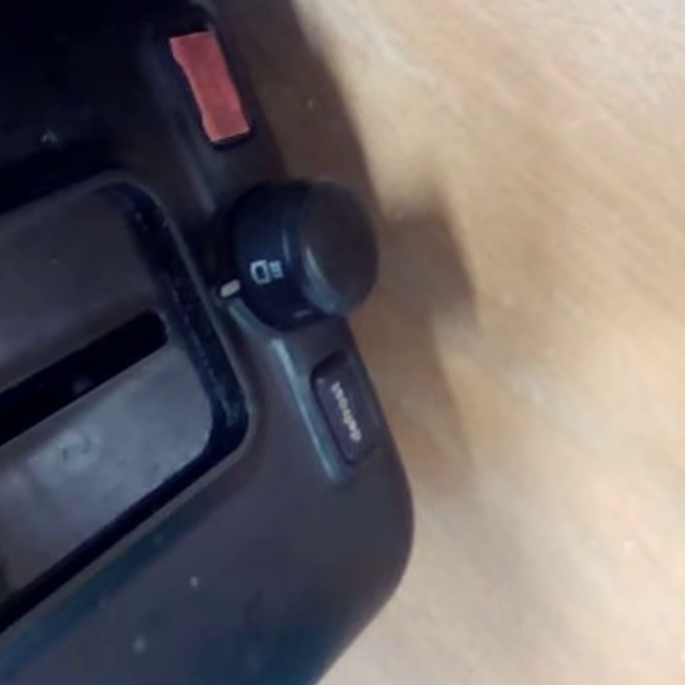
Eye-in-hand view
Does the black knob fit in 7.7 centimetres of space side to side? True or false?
True.

